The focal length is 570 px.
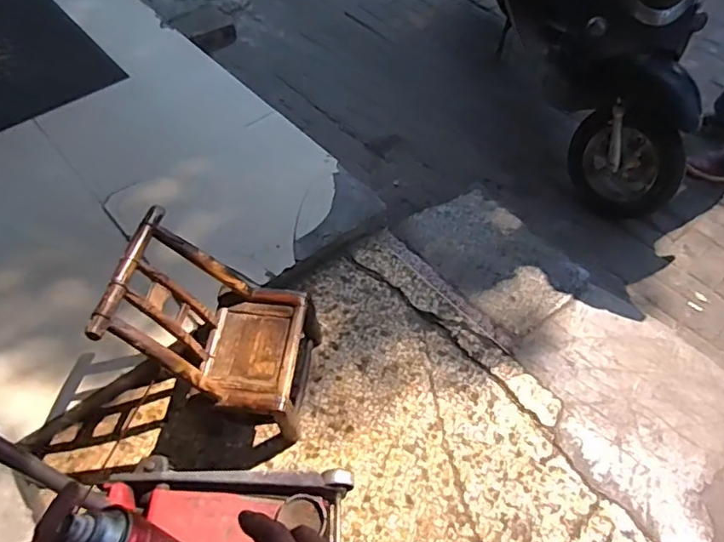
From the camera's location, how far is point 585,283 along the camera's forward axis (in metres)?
1.733

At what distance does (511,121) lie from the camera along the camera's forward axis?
2272mm

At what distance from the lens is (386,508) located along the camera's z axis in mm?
1325

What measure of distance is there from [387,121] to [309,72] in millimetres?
472

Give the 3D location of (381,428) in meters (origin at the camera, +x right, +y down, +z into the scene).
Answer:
(0.048, 0.395, 1.435)

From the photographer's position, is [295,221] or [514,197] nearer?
[295,221]

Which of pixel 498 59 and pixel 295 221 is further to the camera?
pixel 498 59

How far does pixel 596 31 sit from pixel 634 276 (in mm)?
793

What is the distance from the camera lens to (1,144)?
1.872 metres

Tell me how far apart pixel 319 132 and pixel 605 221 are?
1.104 m

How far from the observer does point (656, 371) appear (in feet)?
5.170

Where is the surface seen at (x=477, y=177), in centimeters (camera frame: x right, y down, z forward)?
(43.2, -35.1, 214.1)

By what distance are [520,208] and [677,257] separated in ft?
1.834

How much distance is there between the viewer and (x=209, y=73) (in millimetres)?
2113

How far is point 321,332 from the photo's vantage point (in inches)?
61.77

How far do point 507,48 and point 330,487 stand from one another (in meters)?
1.989

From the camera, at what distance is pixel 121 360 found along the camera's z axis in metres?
1.446

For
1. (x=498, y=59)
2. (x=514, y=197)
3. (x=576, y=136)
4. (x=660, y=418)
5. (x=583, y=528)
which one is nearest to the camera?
(x=583, y=528)

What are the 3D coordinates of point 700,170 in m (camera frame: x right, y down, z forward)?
(1.253, -0.372, 2.112)

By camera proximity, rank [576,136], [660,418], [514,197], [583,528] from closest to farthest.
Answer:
[583,528]
[660,418]
[576,136]
[514,197]

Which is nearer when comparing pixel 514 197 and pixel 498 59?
pixel 514 197

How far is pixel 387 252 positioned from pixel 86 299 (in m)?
0.846

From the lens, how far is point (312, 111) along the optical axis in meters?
2.335
